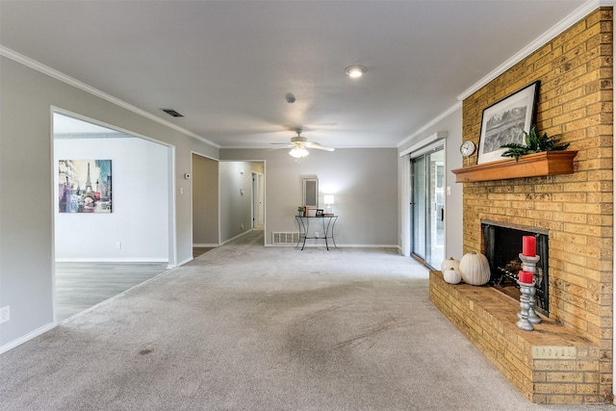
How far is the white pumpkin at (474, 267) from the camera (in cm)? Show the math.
Edges: (474, 252), (474, 285)
Physical span ≈ 32.2 cm
Span in pixels = 285 − 252 = 33 px
Focal length ≈ 300 px
Depth = focal length × physical span / span in pixels = 300 × 32.2 / 33 = 292.7 cm
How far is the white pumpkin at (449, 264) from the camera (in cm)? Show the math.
Edges: (440, 264), (459, 264)
Physical span ≈ 19.5 cm
Span in pixels = 459 − 440 = 19 px
Depth = focal length × physical span / span in pixels = 300 × 19.5 / 19 = 307.9 cm
